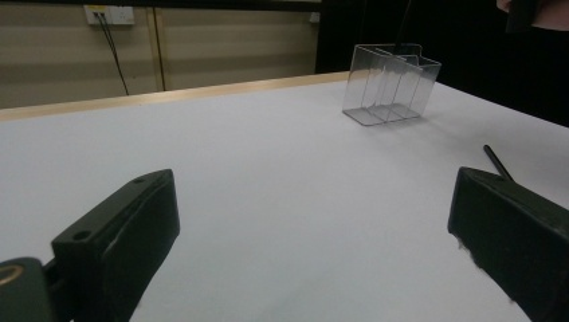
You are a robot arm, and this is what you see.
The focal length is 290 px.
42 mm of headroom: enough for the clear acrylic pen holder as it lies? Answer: No
